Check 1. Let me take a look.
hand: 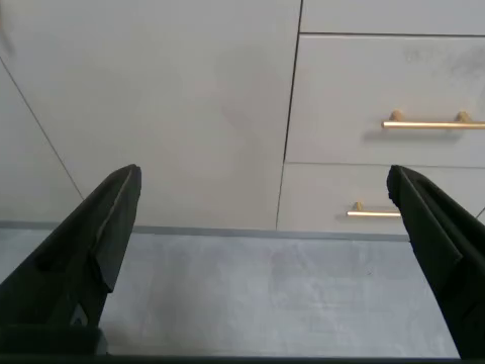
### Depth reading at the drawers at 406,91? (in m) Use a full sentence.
The camera is separated from the drawers at 406,91 by 0.472 m.

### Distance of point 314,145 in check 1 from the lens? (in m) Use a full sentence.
Point 314,145 in check 1 is at a depth of 0.566 m.

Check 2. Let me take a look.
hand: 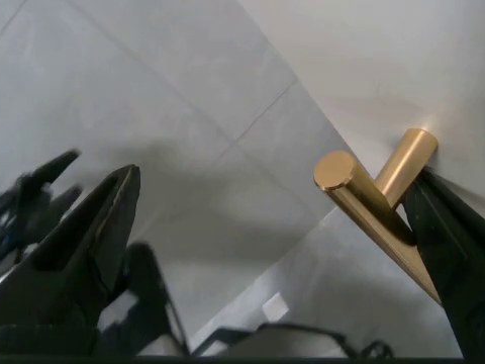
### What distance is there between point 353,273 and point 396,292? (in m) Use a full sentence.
Taking depth into account, point 353,273 and point 396,292 are 0.107 m apart.

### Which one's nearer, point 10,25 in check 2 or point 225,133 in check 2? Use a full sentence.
When point 10,25 in check 2 and point 225,133 in check 2 are compared by distance to the camera, the closer is point 10,25 in check 2.

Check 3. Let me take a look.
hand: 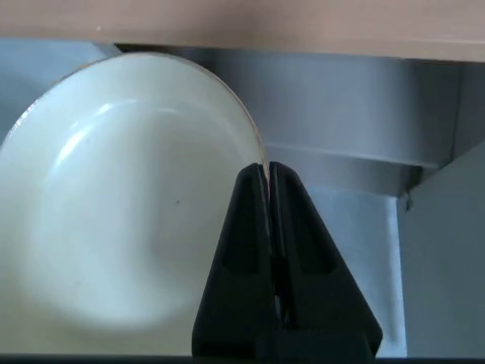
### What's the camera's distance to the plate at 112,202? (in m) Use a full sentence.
The distance between the lens and the plate at 112,202 is 0.170 m.

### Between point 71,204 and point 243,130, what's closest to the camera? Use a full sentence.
Between point 71,204 and point 243,130, the one closer to the camera is point 243,130.

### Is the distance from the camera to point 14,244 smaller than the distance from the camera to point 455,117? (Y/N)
Y.

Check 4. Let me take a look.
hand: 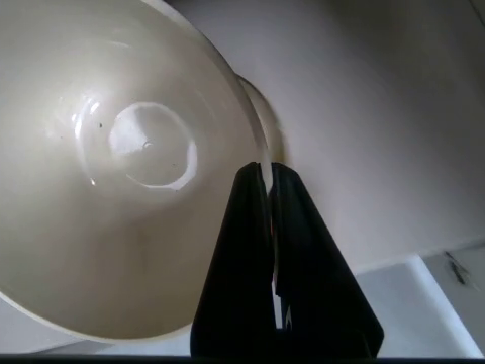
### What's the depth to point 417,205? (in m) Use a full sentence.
From the viewpoint of this photo, point 417,205 is 0.168 m away.

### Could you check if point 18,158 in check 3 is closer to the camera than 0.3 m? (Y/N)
Y.

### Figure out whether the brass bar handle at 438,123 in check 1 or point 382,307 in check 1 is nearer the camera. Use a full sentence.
Checking point 382,307 in check 1 against the brass bar handle at 438,123 in check 1, the one with less depth is the brass bar handle at 438,123 in check 1.

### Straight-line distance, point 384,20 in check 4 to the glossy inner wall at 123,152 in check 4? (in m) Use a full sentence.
The actual distance between point 384,20 in check 4 and the glossy inner wall at 123,152 in check 4 is close to 0.171 m.

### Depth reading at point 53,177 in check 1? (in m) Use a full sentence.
Relative to the camera, point 53,177 in check 1 sits at a depth of 0.664 m.

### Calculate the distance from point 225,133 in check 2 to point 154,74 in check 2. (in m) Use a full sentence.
The actual distance between point 225,133 in check 2 and point 154,74 in check 2 is close to 0.170 m.

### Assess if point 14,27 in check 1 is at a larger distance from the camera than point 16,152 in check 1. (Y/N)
N.

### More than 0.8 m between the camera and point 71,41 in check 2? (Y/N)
N.

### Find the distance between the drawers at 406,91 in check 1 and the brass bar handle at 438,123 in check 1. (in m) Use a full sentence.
Taking depth into account, the drawers at 406,91 in check 1 and the brass bar handle at 438,123 in check 1 are 0.078 m apart.

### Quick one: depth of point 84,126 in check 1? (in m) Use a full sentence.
Along the camera's viewing axis, point 84,126 in check 1 is 0.551 m out.

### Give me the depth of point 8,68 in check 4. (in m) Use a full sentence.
From the lens, point 8,68 in check 4 is about 0.151 m away.

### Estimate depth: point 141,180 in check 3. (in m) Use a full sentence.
The distance from the camera to point 141,180 in check 3 is 0.169 m.

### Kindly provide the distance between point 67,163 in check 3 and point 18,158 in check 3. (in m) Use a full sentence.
The distance separating point 67,163 in check 3 and point 18,158 in check 3 is roughly 0.022 m.

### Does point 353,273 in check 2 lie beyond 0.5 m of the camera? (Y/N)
Y.

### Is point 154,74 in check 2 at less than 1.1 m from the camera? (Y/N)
Y.

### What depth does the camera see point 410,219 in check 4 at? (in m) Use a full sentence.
From the lens, point 410,219 in check 4 is about 0.168 m away.

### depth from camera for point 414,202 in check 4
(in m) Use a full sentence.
The distance between the lens and point 414,202 in check 4 is 0.169 m.

